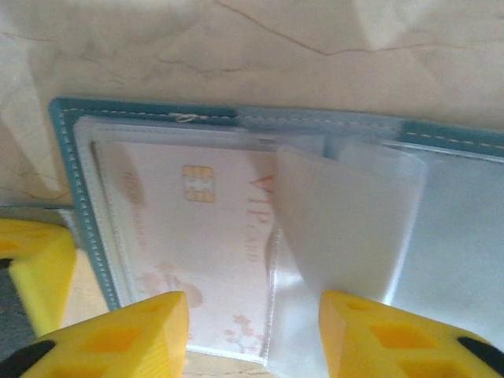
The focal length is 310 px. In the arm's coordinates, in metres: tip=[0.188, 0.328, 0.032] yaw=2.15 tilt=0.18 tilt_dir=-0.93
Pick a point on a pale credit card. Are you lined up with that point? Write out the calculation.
Pale credit card: pixel (198, 228)
Where the gripper would land: (259, 281)
Gap right in the picture ≈ -0.020 m
Gap up in the picture ≈ 0.019 m
Picture right, in the arm's axes = (cos(yaw), sin(yaw)) = (cos(2.15), sin(2.15)) = (-0.547, 0.837)
Picture up, in the arm's axes = (-sin(yaw), cos(yaw)) = (-0.837, -0.547)
Move = gap right × picture right + gap up × picture up = -0.020 × (-0.547, 0.837) + 0.019 × (-0.837, -0.547) = (-0.005, -0.027) m
Goal = tip + move = (0.188, 0.328) + (-0.005, -0.027) = (0.183, 0.301) m
Distance to move = √((-0.005)² + (-0.027)²) = 0.027 m
Lined up (within 0.02 m)? 0.027 ≥ 0.02, so no
